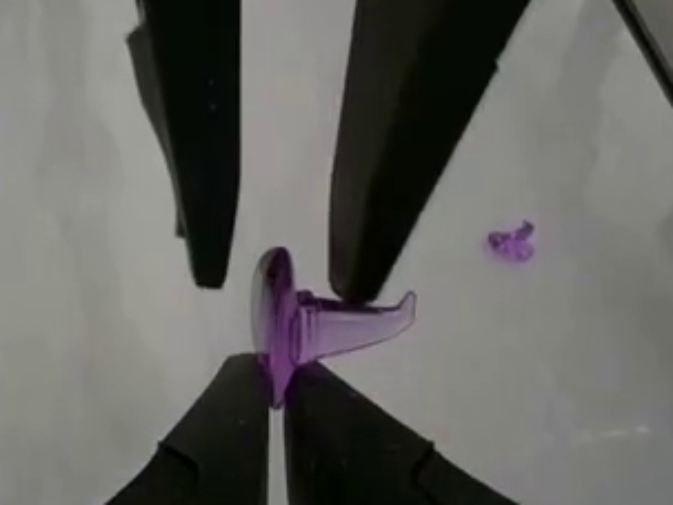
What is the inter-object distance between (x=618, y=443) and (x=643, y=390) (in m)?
0.033

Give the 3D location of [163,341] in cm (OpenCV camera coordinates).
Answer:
(-7.6, 3.9, 30.8)

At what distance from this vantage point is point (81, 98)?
0.357 metres

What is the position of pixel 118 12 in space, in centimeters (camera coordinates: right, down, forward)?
(-12.3, -13.6, 39.2)

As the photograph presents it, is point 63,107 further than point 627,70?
No

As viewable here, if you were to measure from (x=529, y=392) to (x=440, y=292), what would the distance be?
6.1cm

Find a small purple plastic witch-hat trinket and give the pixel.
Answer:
(305, 319)

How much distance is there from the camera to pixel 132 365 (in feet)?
0.979

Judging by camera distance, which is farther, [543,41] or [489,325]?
[543,41]

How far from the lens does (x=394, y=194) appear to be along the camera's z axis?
96 mm

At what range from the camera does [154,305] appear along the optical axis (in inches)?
12.39

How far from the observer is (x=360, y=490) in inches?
2.70

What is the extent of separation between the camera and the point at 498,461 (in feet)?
1.083

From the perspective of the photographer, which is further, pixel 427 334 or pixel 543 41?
pixel 543 41

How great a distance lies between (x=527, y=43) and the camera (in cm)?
47.7

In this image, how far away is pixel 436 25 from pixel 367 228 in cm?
2.6

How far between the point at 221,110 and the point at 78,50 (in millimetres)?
324

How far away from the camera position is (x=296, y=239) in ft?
1.163
